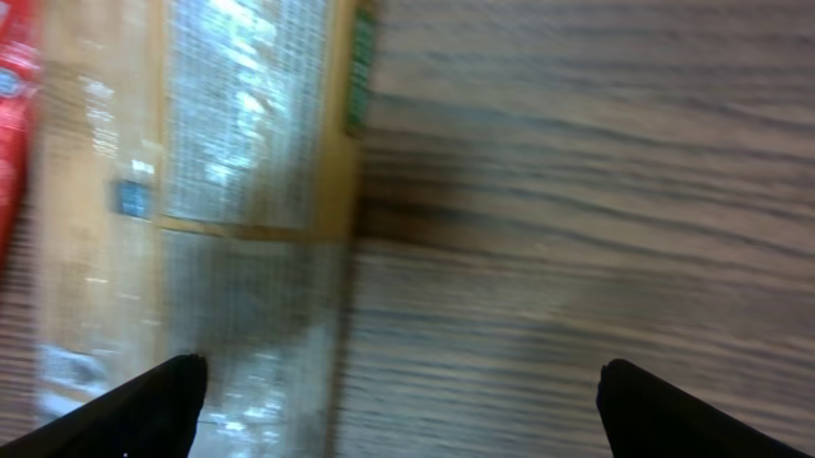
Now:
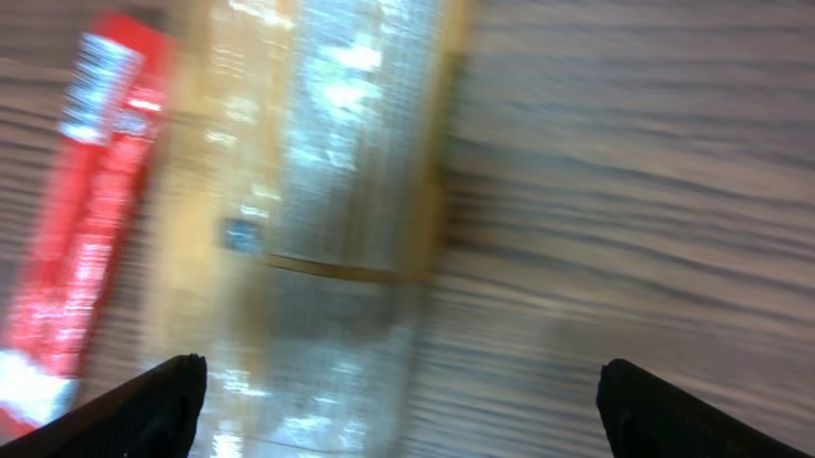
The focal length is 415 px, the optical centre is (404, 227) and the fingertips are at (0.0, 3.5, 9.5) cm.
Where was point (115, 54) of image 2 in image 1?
out of view
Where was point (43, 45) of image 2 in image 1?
out of view
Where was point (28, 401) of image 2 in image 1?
out of view
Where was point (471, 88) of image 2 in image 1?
[381, 35]
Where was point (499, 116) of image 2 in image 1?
[413, 65]
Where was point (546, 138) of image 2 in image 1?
[466, 90]
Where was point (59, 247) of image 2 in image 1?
out of view
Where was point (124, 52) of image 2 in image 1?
out of view
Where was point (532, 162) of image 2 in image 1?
[451, 114]
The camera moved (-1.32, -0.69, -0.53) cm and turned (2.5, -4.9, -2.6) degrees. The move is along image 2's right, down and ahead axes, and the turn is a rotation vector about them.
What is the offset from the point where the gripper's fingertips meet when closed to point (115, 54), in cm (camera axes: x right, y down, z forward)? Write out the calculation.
In image 1: out of view, so can't triangulate
Estimated depth ≈ 12.9 cm
Right of the camera ≈ -9.1 cm
Down from the camera ≈ -5.5 cm
Offset = (right, down, depth) - fingertips = (-9.1, -5.5, 12.9) - (0.0, 3.5, 9.5) = (-9.1, -9.0, 3.4) cm
Between the fingers? no
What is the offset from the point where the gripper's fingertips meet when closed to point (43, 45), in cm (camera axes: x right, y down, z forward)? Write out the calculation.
In image 1: out of view, so can't triangulate
Estimated depth ≈ 14.2 cm
Right of the camera ≈ -12.5 cm
Down from the camera ≈ -6.3 cm
Offset = (right, down, depth) - fingertips = (-12.5, -6.3, 14.2) - (0.0, 3.5, 9.5) = (-12.5, -9.8, 4.7) cm
Between the fingers? no
